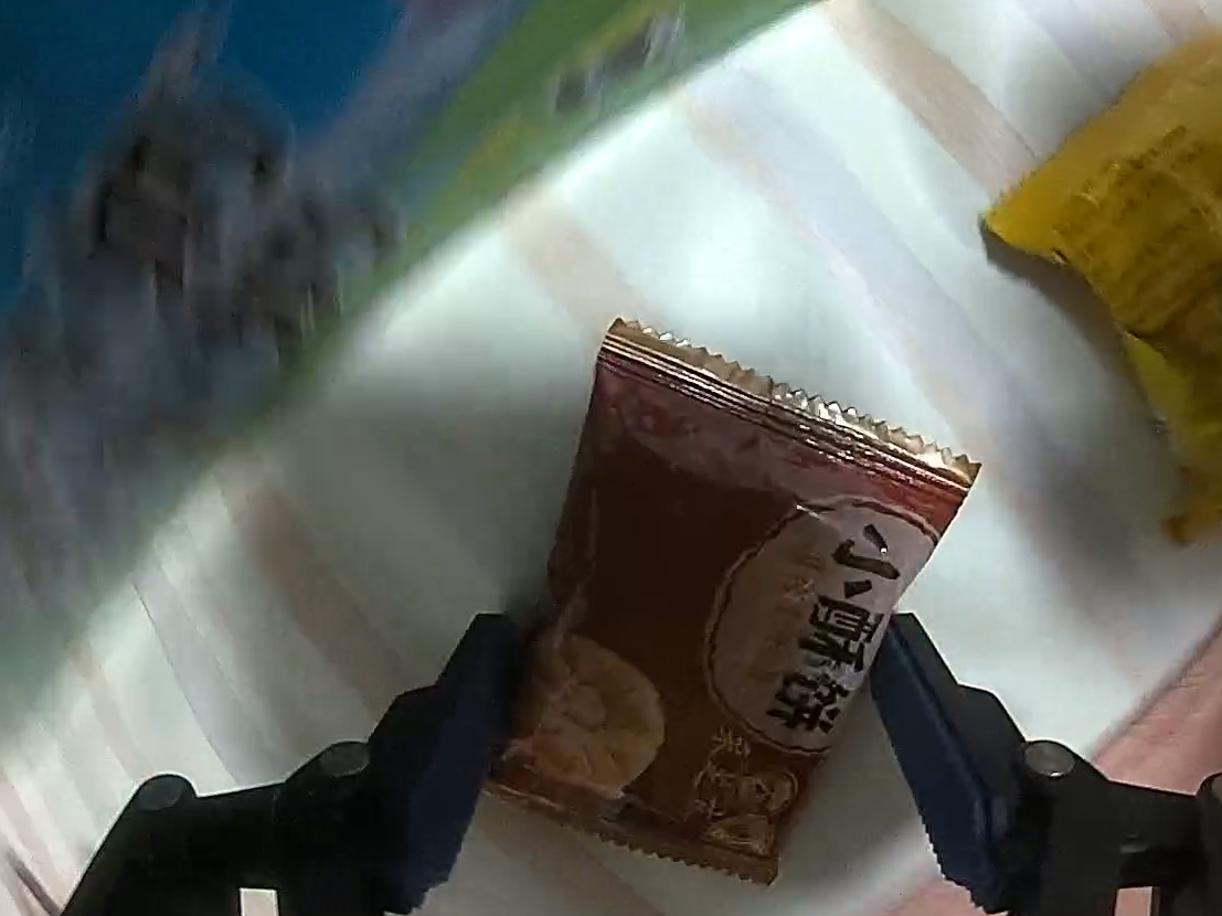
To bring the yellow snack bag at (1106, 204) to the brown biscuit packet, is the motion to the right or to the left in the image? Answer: left
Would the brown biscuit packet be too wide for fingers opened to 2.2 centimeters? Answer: Yes
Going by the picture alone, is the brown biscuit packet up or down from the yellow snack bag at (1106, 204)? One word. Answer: down
